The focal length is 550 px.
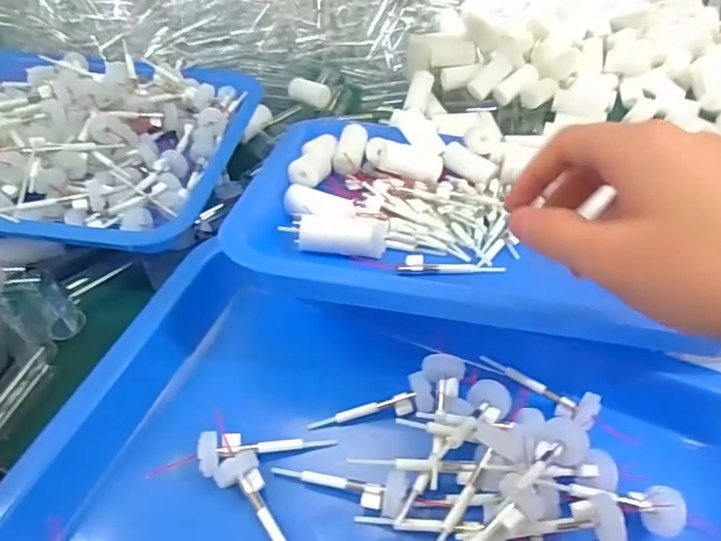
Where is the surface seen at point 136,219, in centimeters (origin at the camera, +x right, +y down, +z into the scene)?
(-14.8, -3.3, 36.5)

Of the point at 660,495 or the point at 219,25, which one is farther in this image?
the point at 219,25

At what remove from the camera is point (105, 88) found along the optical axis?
421mm

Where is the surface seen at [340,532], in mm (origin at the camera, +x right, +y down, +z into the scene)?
(-9, 119, 247)

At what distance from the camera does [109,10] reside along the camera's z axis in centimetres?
56.2

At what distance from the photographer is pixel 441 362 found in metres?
0.277

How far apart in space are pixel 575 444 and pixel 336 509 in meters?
0.113

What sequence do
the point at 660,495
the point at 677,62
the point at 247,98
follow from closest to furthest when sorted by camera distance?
the point at 660,495 < the point at 247,98 < the point at 677,62

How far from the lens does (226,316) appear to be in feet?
1.041

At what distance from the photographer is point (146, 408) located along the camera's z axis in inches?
11.34

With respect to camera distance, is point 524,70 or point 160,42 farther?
point 160,42

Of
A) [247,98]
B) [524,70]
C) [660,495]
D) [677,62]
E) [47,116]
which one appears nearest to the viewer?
[660,495]

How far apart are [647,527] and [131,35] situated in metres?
0.587

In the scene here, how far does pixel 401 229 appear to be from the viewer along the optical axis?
0.328 m

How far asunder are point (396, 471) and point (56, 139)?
324 millimetres

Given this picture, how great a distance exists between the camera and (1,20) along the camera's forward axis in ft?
1.814

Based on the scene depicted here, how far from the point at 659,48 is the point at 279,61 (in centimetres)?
39.1

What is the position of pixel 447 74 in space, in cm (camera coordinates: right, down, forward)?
(8.3, -18.6, 52.4)

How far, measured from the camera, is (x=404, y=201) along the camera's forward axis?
1.135ft

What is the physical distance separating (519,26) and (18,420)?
53.3cm

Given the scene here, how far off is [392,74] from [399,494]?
43.3 centimetres

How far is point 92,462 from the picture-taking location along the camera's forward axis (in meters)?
0.263

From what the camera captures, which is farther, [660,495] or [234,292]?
[234,292]
